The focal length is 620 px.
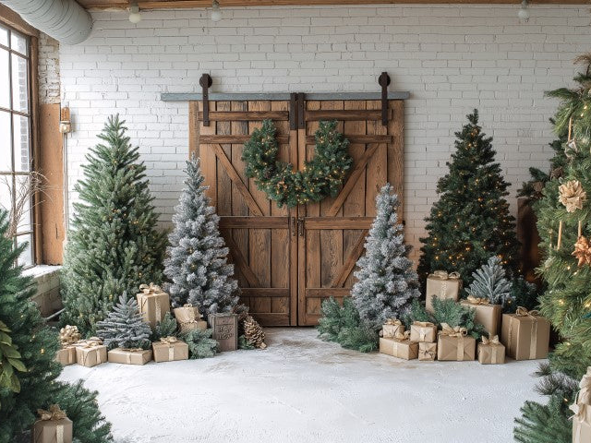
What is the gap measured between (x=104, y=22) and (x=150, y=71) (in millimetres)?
707

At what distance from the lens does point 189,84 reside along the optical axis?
22.0ft

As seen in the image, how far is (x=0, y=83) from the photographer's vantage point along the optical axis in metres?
5.89

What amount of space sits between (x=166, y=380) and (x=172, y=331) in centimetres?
77

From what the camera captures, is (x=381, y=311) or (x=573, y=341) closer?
(x=573, y=341)

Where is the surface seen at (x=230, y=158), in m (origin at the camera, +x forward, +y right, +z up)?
(6.71, -0.71, 0.69)

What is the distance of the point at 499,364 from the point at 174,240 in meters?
3.26

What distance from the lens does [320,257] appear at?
6789mm

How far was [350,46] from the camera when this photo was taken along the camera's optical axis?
666 cm

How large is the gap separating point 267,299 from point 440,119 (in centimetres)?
273

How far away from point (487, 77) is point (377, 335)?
304 centimetres

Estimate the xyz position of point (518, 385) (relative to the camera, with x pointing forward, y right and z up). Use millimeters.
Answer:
(4872, 1759, -1293)

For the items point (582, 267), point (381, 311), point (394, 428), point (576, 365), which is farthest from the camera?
point (381, 311)

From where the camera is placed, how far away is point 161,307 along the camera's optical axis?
5761mm

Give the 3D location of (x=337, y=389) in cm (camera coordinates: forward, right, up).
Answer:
(477, 32, -129)

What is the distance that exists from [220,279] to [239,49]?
2.50 m

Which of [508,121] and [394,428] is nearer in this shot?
[394,428]

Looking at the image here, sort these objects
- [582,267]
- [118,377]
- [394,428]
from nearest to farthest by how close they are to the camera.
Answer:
[582,267] → [394,428] → [118,377]

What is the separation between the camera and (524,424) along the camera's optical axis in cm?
304

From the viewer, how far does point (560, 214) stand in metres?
2.49

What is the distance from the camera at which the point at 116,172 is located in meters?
6.13

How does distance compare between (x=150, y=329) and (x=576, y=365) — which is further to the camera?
(x=150, y=329)

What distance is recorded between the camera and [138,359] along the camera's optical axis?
5.39m
